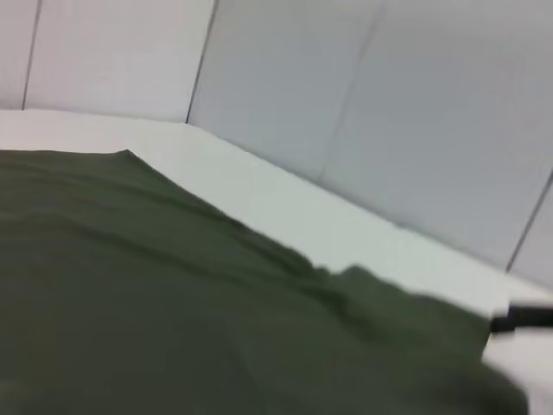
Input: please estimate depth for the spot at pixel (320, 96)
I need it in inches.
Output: 39.8 in.
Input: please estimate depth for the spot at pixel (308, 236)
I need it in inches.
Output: 29.3 in.
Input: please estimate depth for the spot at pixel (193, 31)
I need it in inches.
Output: 43.7 in.
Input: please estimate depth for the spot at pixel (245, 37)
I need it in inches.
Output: 43.0 in.
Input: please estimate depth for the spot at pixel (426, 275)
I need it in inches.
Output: 28.6 in.
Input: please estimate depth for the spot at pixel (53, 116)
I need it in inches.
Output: 36.4 in.
